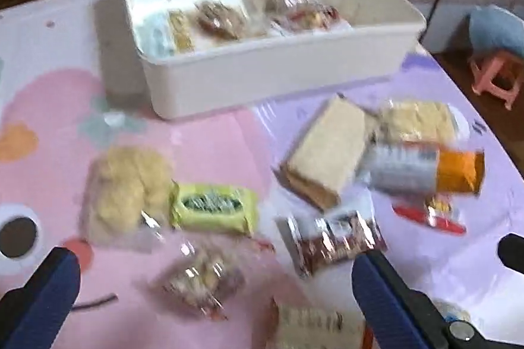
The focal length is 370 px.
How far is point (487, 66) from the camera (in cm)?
130.4
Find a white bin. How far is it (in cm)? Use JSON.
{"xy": [274, 75], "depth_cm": 34.0}
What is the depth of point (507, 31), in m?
1.14
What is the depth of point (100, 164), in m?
0.29
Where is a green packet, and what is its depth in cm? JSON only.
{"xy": [214, 209], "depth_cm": 27.8}
